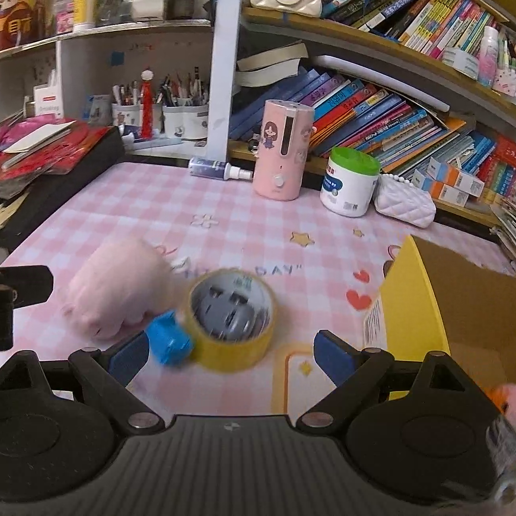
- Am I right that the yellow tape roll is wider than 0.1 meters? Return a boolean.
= False
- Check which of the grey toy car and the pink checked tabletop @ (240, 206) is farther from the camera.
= pink checked tabletop
